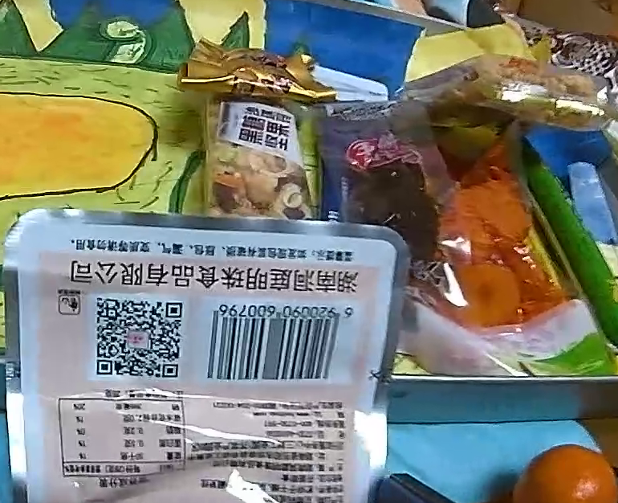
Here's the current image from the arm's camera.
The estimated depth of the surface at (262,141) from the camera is twenty-two centimetres.
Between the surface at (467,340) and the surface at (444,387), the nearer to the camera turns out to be the surface at (444,387).
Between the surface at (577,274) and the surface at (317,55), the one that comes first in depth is the surface at (577,274).
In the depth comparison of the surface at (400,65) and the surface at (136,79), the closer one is the surface at (136,79).
